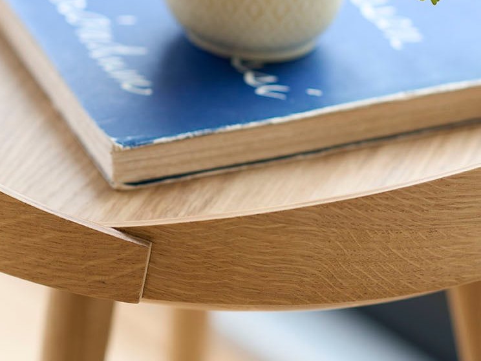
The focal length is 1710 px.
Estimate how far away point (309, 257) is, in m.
0.515
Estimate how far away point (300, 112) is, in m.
0.583
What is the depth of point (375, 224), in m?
0.512
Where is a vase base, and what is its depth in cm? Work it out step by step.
Location: (251, 52)
Edges: (189, 39), (311, 52)
Size in the image = √((311 − 189)² + (52 − 39)²) = 123 px
Physical size ≈ 4.4 cm
Depth = focal length × physical size / size in the image = 1710 × 4.4 / 123 = 61.2 cm
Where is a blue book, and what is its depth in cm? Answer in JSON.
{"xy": [320, 89], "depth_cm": 59.8}
